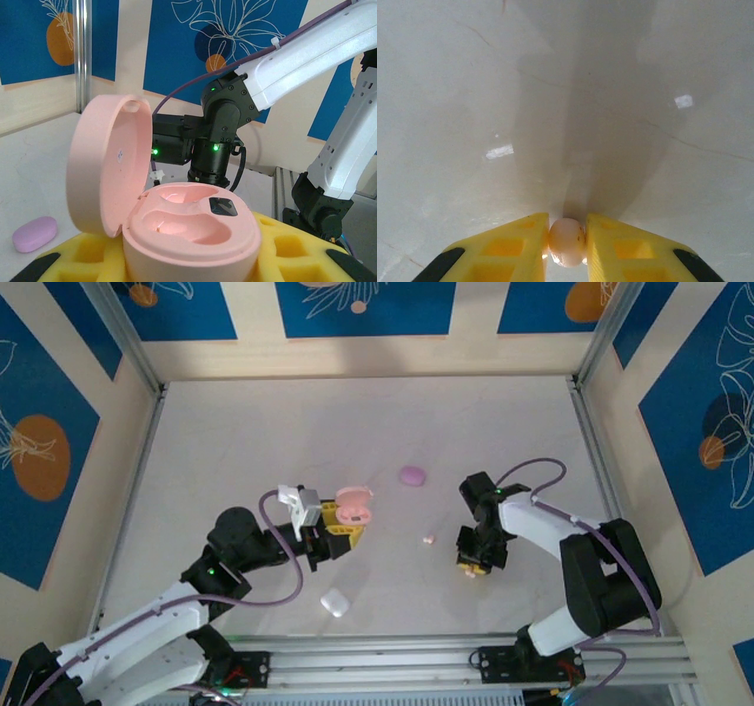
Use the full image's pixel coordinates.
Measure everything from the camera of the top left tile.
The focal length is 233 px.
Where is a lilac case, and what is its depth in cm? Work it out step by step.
Location: (36, 233)
Opposite edges: (29, 222), (41, 246)
Span in the image = √((41 - 29)² + (246 - 222)²) = 27 px
Actual span ≈ 4.3 cm
Distance from the camera = focal length × actual span / span in the image = 233 × 4.3 / 27 = 37.1 cm
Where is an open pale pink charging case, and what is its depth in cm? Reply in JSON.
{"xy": [191, 235], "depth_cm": 7.1}
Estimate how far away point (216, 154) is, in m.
0.325
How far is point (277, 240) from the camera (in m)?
0.074
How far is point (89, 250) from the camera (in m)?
0.073
